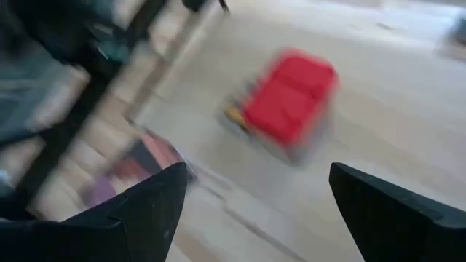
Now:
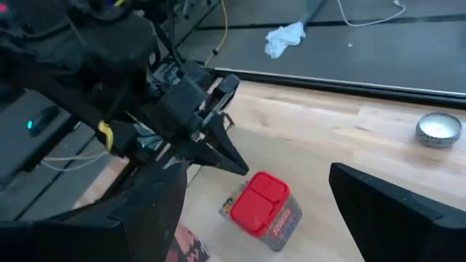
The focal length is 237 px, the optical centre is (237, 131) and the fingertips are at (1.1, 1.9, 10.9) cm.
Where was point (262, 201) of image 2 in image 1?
[294, 95]
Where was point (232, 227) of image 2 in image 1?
[235, 138]
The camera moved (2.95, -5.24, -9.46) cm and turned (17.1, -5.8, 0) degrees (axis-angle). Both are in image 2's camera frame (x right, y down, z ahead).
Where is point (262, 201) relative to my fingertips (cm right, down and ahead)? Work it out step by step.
Same point in image 1: (294, 95)
Lens distortion: small
Corrected for the turn = (294, 95) rotated by (-17.1, 5.8, 0) degrees = (320, 166)
Disparity in x = 320 - 262 = 58 px
Pixels from centre = 320 - 237 = 83 px
Depth = (focal length * move right - pixels from centre * move ahead) / disparity = (237 * 2.95 - 83 * (-9.46)) / 58 = (699.15 - (-785.18)) / 58 = 1484.33 / 58 = 25.6 cm
Right of the camera = (x - centre x) * depth / focal length = (262 - 237) * 25.6 / 237 = 2.7 cm
Down from the camera = (y - centre y) * depth / focal length = (201 - 131) * 25.6 / 237 = 7.6 cm
Offset = (right, down, depth) - fingertips = (2.7, 7.6, 25.6) - (1.1, 1.9, 10.9) = (1.6, 5.7, 14.7) cm
Would closing now pinch that exact spot? no
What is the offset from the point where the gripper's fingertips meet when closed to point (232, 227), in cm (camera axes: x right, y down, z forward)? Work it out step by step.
Same point in image 1: (235, 138)
Lens distortion: small
Corrected for the turn = (235, 138) rotated by (-17.1, 5.8, 0) degrees = (260, 212)
Disparity in x = 260 - 232 = 28 px
Pixels from centre = 260 - 237 = 23 px
Depth = (focal length * move right - pixels from centre * move ahead) / disparity = (237 * 2.95 - 23 * (-9.46)) / 28 = (699.15 - (-217.58)) / 28 = 916.73 / 28 = 32.7 cm
Right of the camera = (x - centre x) * depth / focal length = (232 - 237) * 32.7 / 237 = -0.7 cm
Down from the camera = (y - centre y) * depth / focal length = (227 - 131) * 32.7 / 237 = 13.2 cm
Offset = (right, down, depth) - fingertips = (-0.7, 13.2, 32.7) - (1.1, 1.9, 10.9) = (-1.8, 11.3, 21.8) cm
Would closing now pinch that exact spot? no
